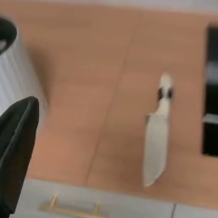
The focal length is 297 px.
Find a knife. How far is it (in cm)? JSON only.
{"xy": [156, 132], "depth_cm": 53.8}
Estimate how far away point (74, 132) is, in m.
0.556
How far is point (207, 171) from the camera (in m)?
0.497
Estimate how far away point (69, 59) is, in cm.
68.9
